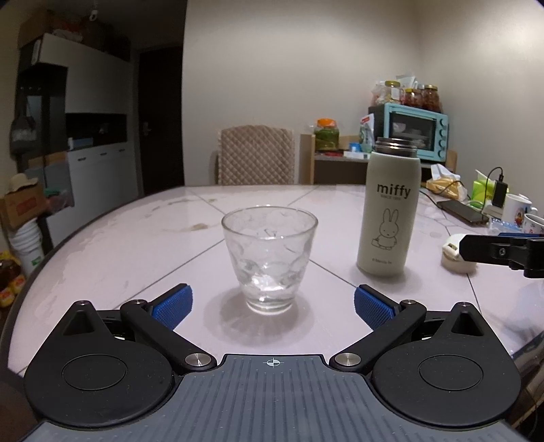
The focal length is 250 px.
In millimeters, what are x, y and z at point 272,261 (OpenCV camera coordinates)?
(-2, 29, 200)

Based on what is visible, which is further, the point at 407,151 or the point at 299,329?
the point at 407,151

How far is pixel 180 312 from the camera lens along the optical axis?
12.1cm

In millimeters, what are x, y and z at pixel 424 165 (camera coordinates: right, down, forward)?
(828, -325, 1209)

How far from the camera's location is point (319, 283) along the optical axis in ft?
0.94

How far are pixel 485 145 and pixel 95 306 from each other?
1476 millimetres

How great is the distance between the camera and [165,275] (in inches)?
11.60

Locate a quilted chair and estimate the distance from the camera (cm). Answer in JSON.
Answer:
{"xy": [257, 154], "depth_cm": 135.2}

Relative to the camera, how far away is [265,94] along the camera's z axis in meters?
1.37

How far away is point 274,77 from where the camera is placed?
1.34 meters

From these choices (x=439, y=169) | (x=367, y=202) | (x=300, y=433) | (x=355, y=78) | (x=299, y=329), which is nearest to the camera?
(x=300, y=433)

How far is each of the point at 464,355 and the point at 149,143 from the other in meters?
3.31

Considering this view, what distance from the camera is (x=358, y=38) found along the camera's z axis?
1244 millimetres

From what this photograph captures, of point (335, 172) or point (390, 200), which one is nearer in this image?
point (390, 200)

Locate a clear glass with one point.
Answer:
(269, 260)

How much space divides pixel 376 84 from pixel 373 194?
147.1 centimetres

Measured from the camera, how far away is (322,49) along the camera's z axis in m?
1.28

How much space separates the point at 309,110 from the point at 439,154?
81.2cm

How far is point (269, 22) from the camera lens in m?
1.21
